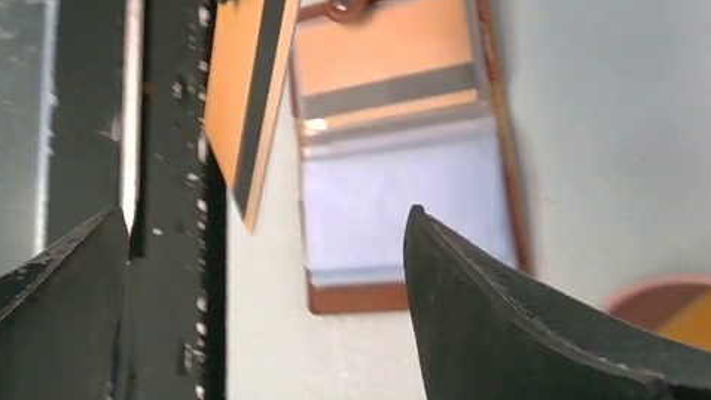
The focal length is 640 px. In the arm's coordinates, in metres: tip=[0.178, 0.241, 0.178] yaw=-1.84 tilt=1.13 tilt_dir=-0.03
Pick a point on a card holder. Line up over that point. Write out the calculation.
Card holder: pixel (397, 89)
Going straight down, the gripper lands at: (429, 246)
Gap right in the image ≈ -0.009 m
Gap up in the image ≈ 0.074 m
Image right, in the arm's axes = (cos(yaw), sin(yaw)) = (cos(-1.84), sin(-1.84)) = (-0.266, -0.964)
Image up, in the arm's axes = (-sin(yaw), cos(yaw)) = (0.964, -0.266)
Move = gap right * image right + gap up * image up = -0.009 * (-0.266, -0.964) + 0.074 * (0.964, -0.266) = (0.074, -0.011) m
Goal = tip + move = (0.178, 0.241) + (0.074, -0.011) = (0.252, 0.230) m
Distance to move = sqrt(0.074^2 + (-0.011)^2) = 0.075 m
Lined up already (within 0.02 m)? 0.075 >= 0.02, so no
